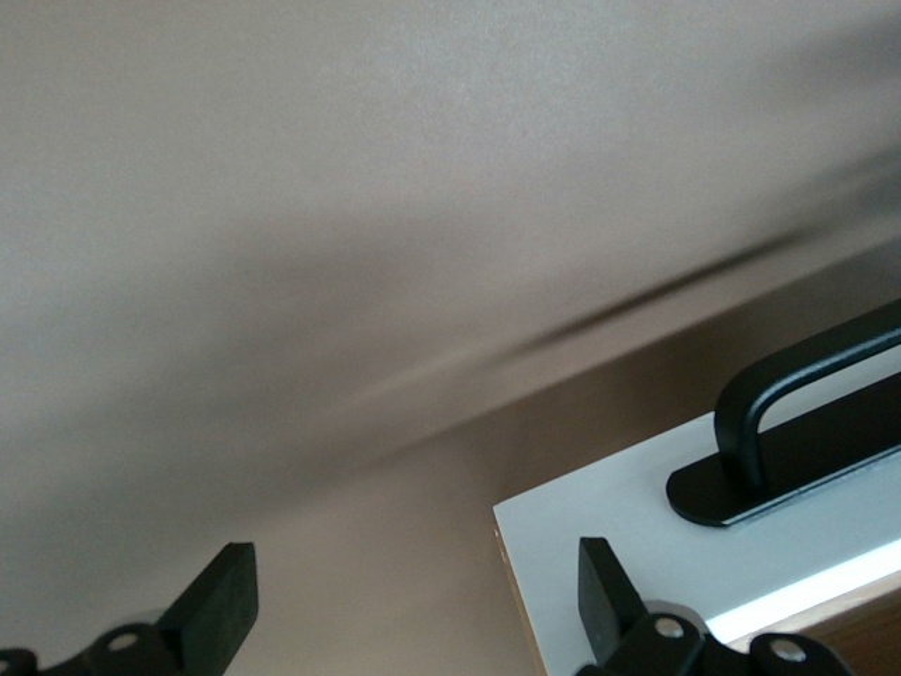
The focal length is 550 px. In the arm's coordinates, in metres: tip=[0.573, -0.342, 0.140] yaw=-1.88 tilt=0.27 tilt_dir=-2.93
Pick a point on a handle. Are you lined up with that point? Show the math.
Handle: pixel (741, 420)
Where the gripper would land: (399, 377)
Offset right in the image ≈ 0.103 m
Offset up in the image ≈ 0.032 m, after correcting for the viewing angle (in raw pixels, the point is below the landing spot)
Image right, in the arm's axes = (cos(yaw), sin(yaw)) = (cos(-1.88), sin(-1.88)) = (-0.304, -0.953)
Image up, in the arm's axes = (-sin(yaw), cos(yaw)) = (0.953, -0.304)
Move = offset right · image right + offset up · image up = 0.103 · (-0.304, -0.953) + 0.032 · (0.953, -0.304) = (-0.001, -0.108) m
Target = tip + move = (0.573, -0.342) + (-0.001, -0.108) = (0.572, -0.450) m
Distance to move = √((-0.001)² + (-0.108)²) = 0.108 m
Lined up (within 0.02 m)? 0.108 ≥ 0.02, so no
